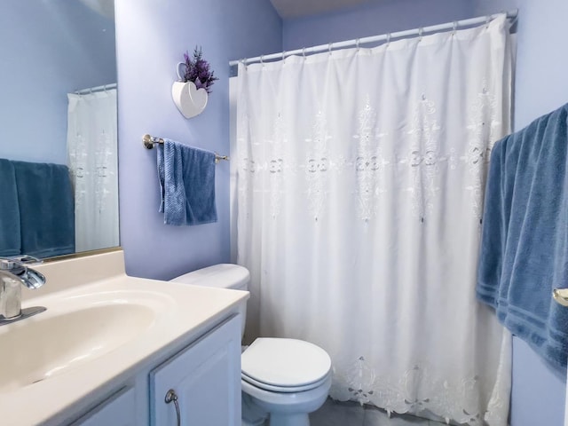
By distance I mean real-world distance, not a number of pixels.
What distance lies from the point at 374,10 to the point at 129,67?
6.54ft

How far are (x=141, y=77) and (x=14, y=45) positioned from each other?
42 centimetres

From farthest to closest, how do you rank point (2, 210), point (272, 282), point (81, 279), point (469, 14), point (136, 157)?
point (469, 14)
point (272, 282)
point (136, 157)
point (81, 279)
point (2, 210)

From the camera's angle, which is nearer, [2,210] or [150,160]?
[2,210]

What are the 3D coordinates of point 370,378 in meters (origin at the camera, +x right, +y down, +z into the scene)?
(0.46, 0.89, 1.48)

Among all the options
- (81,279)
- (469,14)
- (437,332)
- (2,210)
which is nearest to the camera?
(2,210)

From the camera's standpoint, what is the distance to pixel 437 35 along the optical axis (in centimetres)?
133

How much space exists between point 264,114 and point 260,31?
2.78 feet

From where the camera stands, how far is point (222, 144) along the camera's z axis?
169 centimetres

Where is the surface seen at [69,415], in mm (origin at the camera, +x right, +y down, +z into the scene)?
(-323, 306, 416)

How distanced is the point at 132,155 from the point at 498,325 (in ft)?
5.97

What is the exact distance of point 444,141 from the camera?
1349 millimetres

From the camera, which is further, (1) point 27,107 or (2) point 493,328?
(2) point 493,328

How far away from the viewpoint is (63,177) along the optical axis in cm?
91

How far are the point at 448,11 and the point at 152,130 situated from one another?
226 centimetres

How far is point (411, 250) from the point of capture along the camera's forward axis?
4.54 feet

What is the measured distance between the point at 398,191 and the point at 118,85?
4.38 feet

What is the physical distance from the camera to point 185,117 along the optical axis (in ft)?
4.54

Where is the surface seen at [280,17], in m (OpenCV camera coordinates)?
(-0.03, -1.67, 2.36)

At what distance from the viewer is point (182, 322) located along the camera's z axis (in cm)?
68

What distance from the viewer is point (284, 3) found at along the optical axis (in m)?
2.18

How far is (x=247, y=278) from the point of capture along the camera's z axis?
1413 mm
